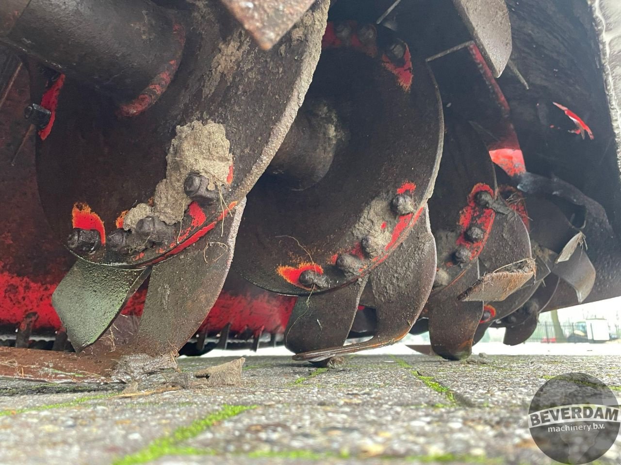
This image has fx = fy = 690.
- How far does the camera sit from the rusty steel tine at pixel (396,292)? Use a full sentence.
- Along the camera's viewing axis, the rusty steel tine at pixel (396,292) is 0.779 m out.
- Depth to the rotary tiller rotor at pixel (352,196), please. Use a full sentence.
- The distance from the camera to the rotary tiller rotor at pixel (352,196) comes out to 0.792 m.
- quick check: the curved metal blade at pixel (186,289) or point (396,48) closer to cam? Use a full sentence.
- Out of the curved metal blade at pixel (186,289) and point (396,48), closest to the camera is the curved metal blade at pixel (186,289).
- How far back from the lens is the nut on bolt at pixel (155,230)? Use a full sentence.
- The distance between the lens and the nut on bolt at pixel (155,230) is 0.604 m.
